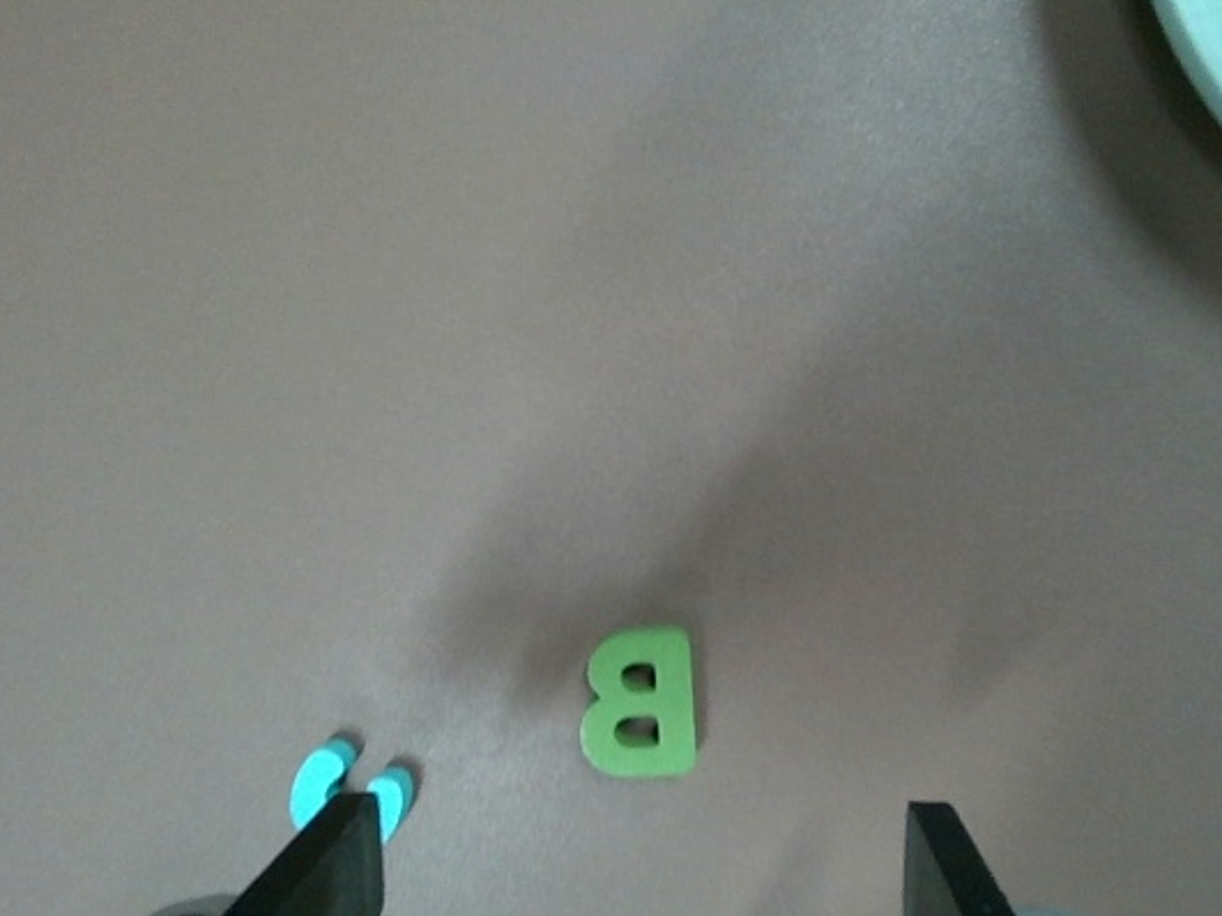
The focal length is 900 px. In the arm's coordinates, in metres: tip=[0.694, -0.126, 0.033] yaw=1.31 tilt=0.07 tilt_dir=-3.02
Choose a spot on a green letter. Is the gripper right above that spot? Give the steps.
Green letter: pixel (638, 733)
Where the gripper would land: (658, 779)
Gap right in the picture ≈ -0.004 m
Gap up in the picture ≈ 0.011 m
Picture right, in the arm's axes = (cos(yaw), sin(yaw)) = (cos(1.31), sin(1.31)) = (0.258, 0.966)
Picture up, in the arm's axes = (-sin(yaw), cos(yaw)) = (-0.966, 0.258)
Move = gap right × picture right + gap up × picture up = -0.004 × (0.258, 0.966) + 0.011 × (-0.966, 0.258) = (-0.012, -0.001) m
Goal = tip + move = (0.694, -0.126) + (-0.012, -0.001) = (0.682, -0.127) m
Length of the move = √((-0.012)² + (-0.001)²) = 0.012 m
Lined up (within 0.02 m)? 0.012 < 0.02, so yes
